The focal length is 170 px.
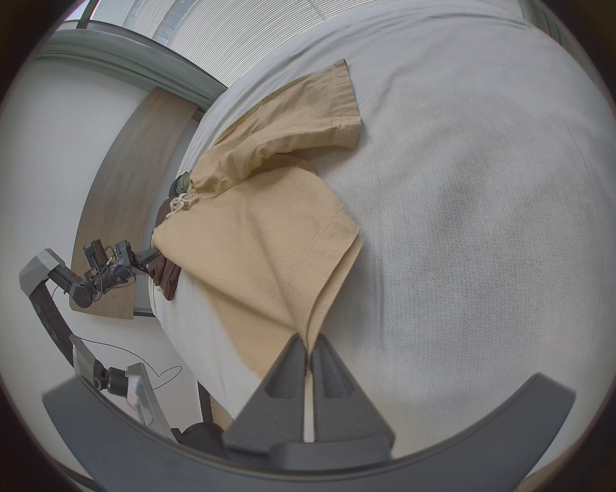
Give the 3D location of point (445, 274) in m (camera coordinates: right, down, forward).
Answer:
(0.092, 0.019, 0.090)

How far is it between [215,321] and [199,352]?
11.1 cm

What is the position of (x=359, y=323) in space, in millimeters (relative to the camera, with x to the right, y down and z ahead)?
(40, 60, 118)

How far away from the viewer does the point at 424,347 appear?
0.285 ft

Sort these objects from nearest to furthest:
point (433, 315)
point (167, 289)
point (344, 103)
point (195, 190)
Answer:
point (433, 315)
point (344, 103)
point (195, 190)
point (167, 289)

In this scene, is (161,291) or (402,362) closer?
(402,362)

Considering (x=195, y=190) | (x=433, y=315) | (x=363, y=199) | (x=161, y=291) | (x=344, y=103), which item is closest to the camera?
(x=433, y=315)

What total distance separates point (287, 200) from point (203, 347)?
30.7cm

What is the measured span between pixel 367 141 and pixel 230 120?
0.503 m

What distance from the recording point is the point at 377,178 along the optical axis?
0.131 meters

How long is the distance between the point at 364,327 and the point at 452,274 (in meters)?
0.074

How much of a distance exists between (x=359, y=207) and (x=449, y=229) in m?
0.073

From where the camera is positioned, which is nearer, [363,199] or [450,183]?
[450,183]

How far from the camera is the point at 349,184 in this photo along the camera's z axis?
14.7 centimetres

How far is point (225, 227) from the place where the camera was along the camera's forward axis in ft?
0.684

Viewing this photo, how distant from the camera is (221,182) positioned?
0.250 m

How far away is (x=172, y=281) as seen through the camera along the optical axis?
38.8 centimetres

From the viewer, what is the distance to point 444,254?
9.2 cm

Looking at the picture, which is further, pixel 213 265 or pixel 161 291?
pixel 161 291

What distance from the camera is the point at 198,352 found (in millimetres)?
262

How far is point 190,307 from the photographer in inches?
12.18

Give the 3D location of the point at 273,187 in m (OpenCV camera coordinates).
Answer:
(-0.038, -0.065, 0.180)

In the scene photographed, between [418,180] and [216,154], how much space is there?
1.213ft
